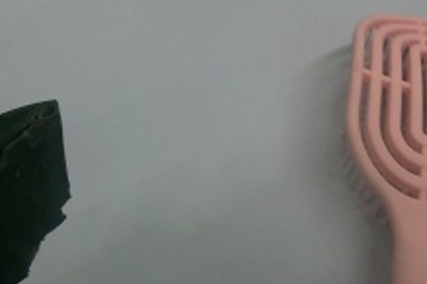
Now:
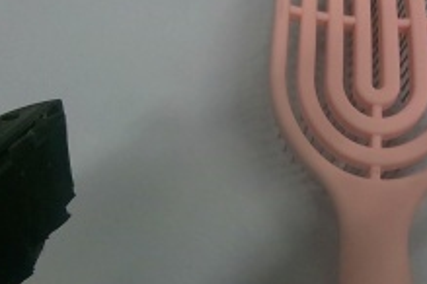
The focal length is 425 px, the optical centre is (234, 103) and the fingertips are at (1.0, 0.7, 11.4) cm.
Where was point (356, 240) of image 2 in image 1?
[408, 248]
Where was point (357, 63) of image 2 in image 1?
[412, 115]
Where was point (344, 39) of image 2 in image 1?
[401, 97]
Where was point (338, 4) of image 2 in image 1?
[397, 73]
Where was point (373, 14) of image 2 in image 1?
[423, 82]
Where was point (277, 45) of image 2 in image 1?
[353, 95]
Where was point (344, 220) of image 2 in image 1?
[397, 232]
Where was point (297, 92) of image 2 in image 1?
[366, 130]
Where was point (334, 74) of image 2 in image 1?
[394, 121]
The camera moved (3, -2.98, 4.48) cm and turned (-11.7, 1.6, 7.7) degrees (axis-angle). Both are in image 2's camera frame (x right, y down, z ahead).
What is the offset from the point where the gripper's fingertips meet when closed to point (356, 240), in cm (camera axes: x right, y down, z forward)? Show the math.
Match in image 1: (408, 248)
Lens distortion: small
Without the rotation = (408, 248) rotated by (11.7, -1.6, -7.7) degrees = (399, 133)
Shift in y = 133 - 240 = -107 px
Pixels from centre = 133 - 103 = 30 px
Depth = (focal length * move down - pixels from centre * move ahead) / shift = (425 * (-2.98) - 30 * 4.48) / (-107) = (-1266.5 - 134.4) / (-107) = -1400.9 / (-107) = 13.1 cm
Right of the camera = (x - centre x) * depth / focal length = (356 - 234) * 13.1 / 425 = 3.8 cm
Down from the camera = (y - centre y) * depth / focal length = (240 - 103) * 13.1 / 425 = 4.2 cm
From the fingertips = (right, down, depth) - fingertips = (3.8, 4.2, 13.1) - (1.0, 0.7, 11.4) = (2.8, 3.5, 1.7) cm
Between the fingers? no
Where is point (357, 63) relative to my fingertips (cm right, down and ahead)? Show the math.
Match in image 1: (412, 115)
Lens distortion: small
Without the rotation = (412, 115) rotated by (11.7, -1.6, -7.7) degrees = (396, 4)
Shift in y = 4 - 63 = -59 px
Pixels from centre = 4 - 103 = -99 px
Depth = (focal length * move down - pixels from centre * move ahead) / shift = (425 * (-2.98) - (-99) * 4.48) / (-59) = (-1266.5 - (-443.52)) / (-59) = -822.98 / (-59) = 13.9 cm
Right of the camera = (x - centre x) * depth / focal length = (357 - 234) * 13.9 / 425 = 4.0 cm
Down from the camera = (y - centre y) * depth / focal length = (63 - 103) * 13.9 / 425 = -1.3 cm
From the fingertips = (right, down, depth) - fingertips = (4.0, -1.3, 13.9) - (1.0, 0.7, 11.4) = (3.0, -2.0, 2.5) cm
Between the fingers? no
